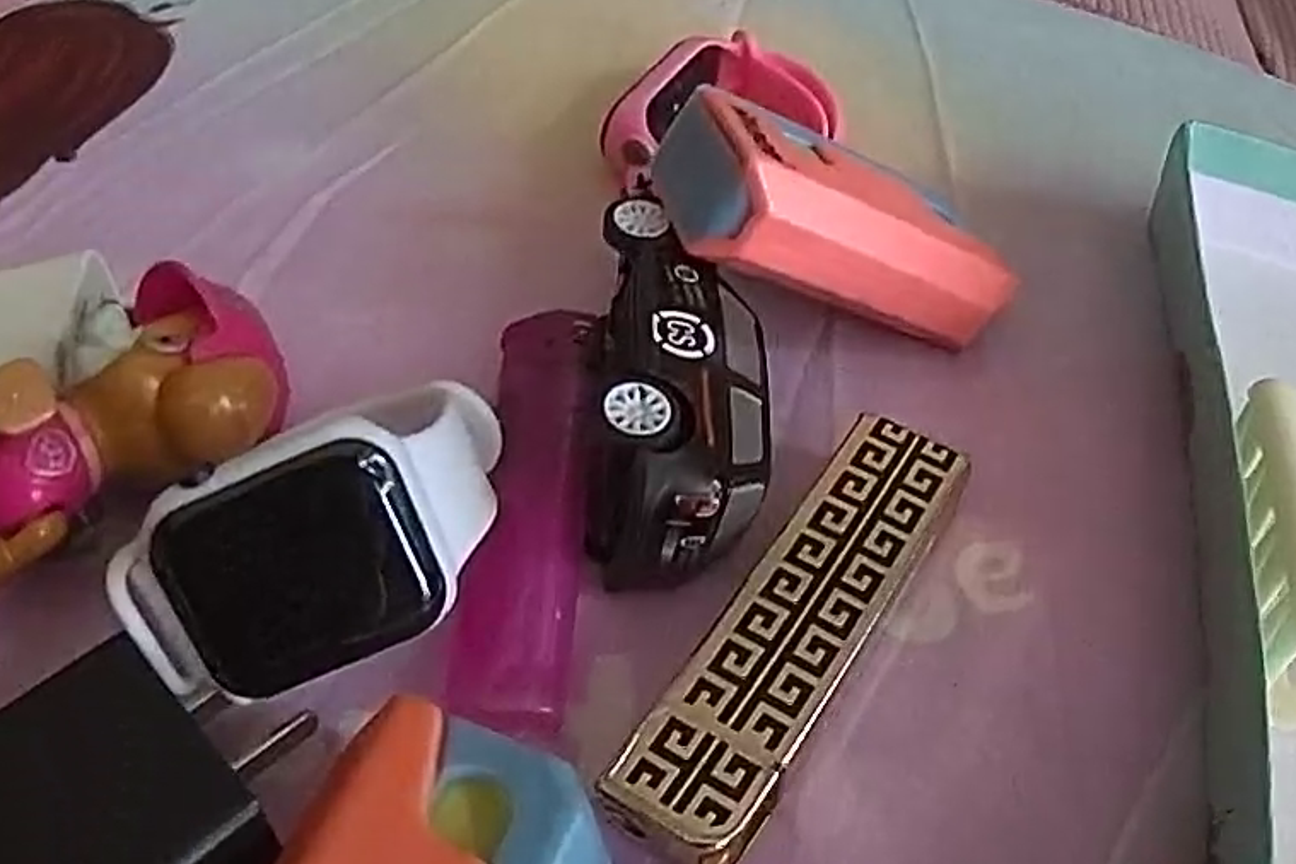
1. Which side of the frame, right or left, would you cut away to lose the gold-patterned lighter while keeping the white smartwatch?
Right
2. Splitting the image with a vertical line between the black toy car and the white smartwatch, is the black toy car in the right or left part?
Right
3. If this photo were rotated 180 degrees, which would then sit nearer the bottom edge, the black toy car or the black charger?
The black toy car
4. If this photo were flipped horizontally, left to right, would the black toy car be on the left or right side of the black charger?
Left
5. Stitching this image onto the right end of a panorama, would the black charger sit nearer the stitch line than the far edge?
Yes
